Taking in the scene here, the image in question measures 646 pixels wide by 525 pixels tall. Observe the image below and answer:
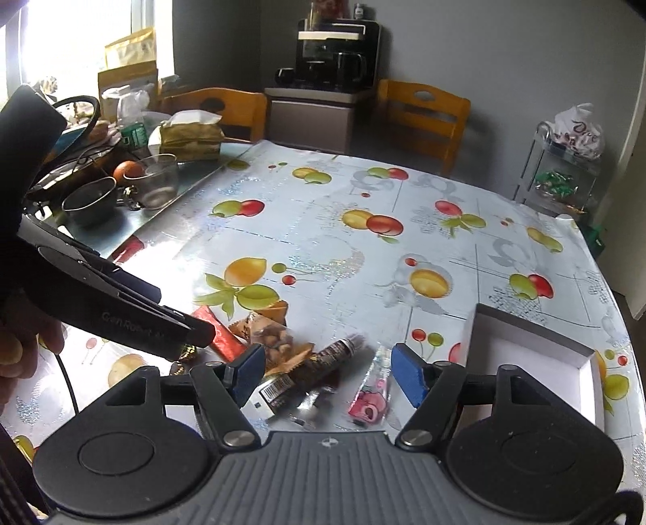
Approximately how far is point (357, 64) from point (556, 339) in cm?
131.7

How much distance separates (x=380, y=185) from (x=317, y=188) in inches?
5.21

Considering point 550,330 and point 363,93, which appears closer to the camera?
point 550,330

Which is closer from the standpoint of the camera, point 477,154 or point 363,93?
point 363,93

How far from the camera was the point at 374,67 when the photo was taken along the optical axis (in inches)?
45.14

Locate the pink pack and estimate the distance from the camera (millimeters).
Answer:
(373, 397), 269 millimeters

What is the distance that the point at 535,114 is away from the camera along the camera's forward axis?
40.38 inches

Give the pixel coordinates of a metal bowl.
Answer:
[91, 201]

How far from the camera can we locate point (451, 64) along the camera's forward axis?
105.8 cm

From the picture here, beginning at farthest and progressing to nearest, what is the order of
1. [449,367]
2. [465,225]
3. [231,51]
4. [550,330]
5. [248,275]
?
[231,51] → [465,225] → [248,275] → [550,330] → [449,367]

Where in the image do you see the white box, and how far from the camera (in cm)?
[537, 363], 29.5 cm

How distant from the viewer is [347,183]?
590 mm

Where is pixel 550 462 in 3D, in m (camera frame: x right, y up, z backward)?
(0.044, -0.037, -0.039)

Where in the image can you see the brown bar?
(323, 361)

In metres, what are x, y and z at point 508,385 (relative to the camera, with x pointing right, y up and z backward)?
(0.052, -0.031, -0.072)

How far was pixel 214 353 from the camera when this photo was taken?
0.296 meters

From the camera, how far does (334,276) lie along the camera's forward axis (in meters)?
0.395

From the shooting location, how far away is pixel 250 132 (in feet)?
2.434

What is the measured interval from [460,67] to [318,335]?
1414mm

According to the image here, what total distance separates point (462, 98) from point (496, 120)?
228 mm

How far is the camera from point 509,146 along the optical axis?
1.195m
